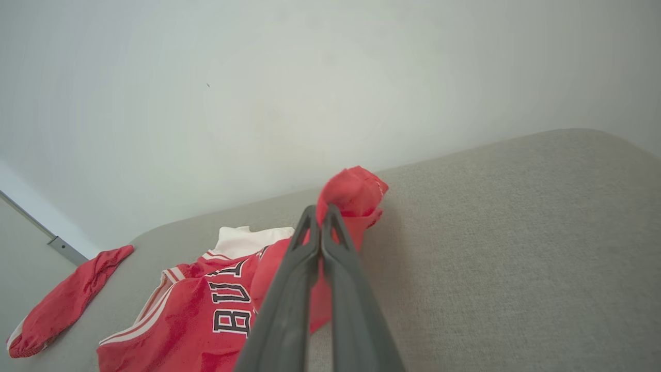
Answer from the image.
| estimated 3D distance, pixel [611, 223] to pixel [476, 26] | 382 millimetres. |
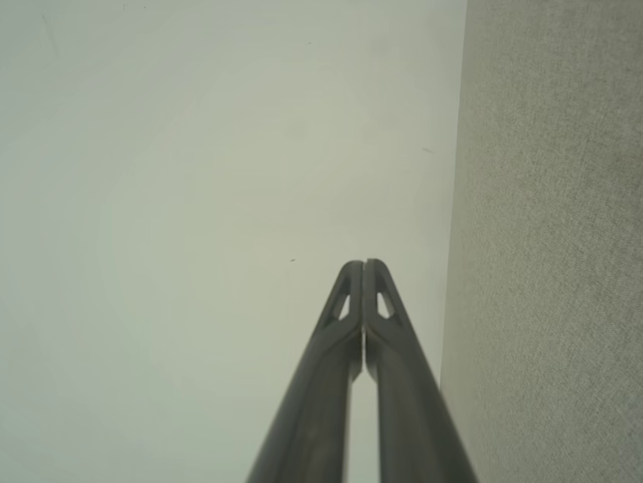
| estimated 3D distance, pixel [616, 108] to pixel [632, 378] | 124 millimetres. |
